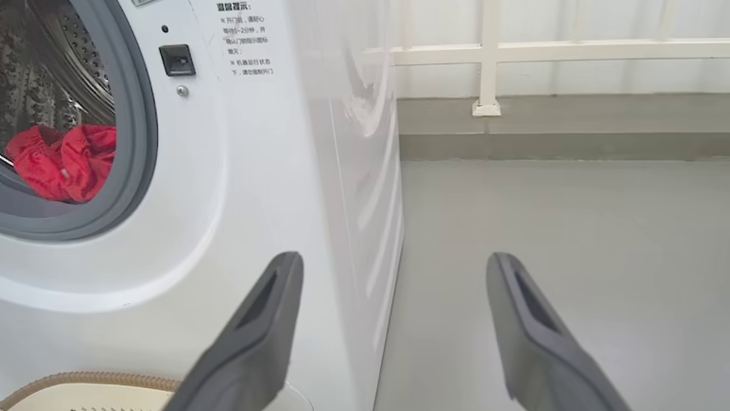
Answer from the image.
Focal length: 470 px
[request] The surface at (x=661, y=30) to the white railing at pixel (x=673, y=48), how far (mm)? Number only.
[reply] 57
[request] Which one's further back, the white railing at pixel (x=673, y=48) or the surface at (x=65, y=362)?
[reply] white railing at pixel (x=673, y=48)
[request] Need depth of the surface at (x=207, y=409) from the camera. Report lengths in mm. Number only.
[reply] 69
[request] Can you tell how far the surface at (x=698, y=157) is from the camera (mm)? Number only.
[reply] 1096
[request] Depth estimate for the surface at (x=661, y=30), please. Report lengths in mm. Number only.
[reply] 1128
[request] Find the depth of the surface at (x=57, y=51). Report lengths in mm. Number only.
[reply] 761
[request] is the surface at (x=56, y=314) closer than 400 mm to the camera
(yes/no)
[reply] no
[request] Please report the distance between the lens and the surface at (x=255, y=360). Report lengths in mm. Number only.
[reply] 81
